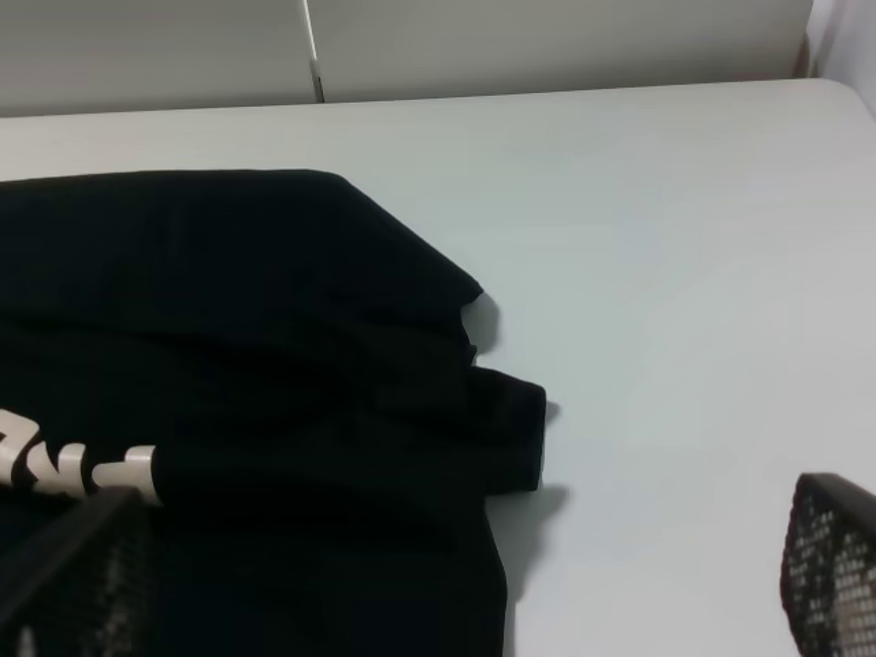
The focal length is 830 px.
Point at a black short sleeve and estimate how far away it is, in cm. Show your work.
Position in the image: (247, 342)
Edges: (14, 414), (544, 414)
Span in pixels = 544 − 14 = 530 px
Real span ≈ 27.7 cm
Depth = focal length × real span / span in pixels = 830 × 27.7 / 530 = 43.4 cm
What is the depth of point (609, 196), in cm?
58.0
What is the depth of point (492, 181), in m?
0.601
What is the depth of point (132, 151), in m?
0.656
